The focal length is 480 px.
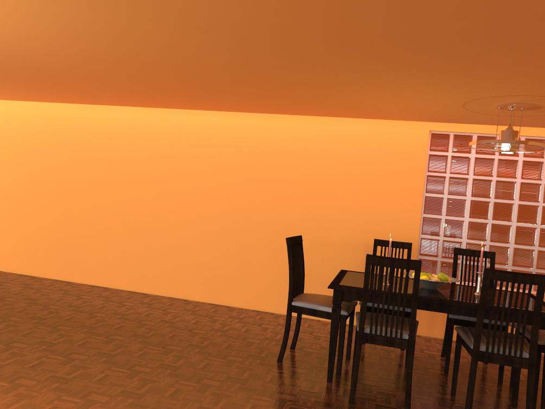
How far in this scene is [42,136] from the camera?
4.92 metres

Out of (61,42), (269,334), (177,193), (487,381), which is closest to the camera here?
(61,42)

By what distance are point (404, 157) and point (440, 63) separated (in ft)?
6.50

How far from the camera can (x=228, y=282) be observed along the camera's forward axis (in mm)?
4439

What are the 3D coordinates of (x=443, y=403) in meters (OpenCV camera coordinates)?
(0.95, 1.10, 2.66)

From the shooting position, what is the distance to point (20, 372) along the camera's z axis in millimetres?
2557

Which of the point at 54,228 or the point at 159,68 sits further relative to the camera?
the point at 54,228

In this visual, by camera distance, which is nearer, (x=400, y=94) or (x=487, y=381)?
(x=400, y=94)

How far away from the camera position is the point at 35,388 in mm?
2392

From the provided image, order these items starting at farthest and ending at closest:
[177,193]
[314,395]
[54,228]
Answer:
[54,228], [177,193], [314,395]

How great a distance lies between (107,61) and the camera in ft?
8.74

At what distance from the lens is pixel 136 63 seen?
2639 mm

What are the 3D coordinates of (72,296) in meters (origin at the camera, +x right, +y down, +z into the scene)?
(-1.77, 0.82, 4.27)

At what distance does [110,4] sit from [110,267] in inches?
134

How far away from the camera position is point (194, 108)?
3.98 meters

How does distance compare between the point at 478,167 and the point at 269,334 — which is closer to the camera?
the point at 269,334

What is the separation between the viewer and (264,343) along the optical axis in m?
3.43

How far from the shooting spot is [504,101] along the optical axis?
2729mm

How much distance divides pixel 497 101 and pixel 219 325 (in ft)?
8.27

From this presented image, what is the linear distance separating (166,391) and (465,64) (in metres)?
2.14

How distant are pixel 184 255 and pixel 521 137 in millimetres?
3093

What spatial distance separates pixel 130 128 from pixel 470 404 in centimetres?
372

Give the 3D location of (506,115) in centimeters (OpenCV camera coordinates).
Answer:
(152, -58, 313)
